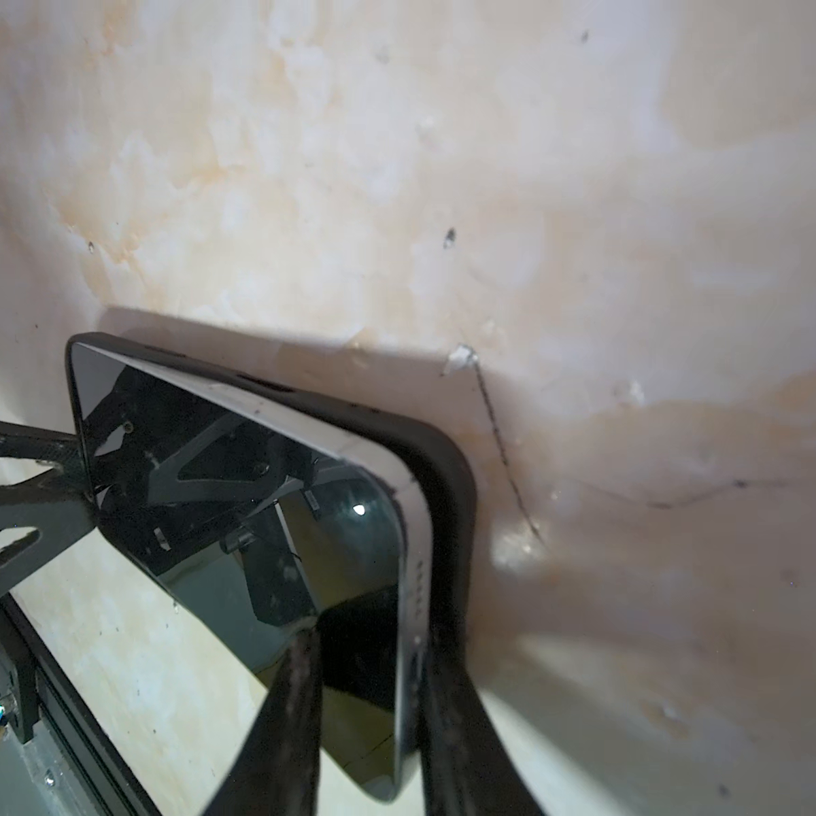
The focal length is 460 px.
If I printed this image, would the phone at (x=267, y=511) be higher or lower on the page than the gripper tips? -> higher
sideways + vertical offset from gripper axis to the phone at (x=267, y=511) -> left by 21 millimeters and up by 20 millimeters
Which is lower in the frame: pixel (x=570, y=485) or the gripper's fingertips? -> the gripper's fingertips
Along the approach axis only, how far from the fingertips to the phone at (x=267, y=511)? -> 16 millimeters
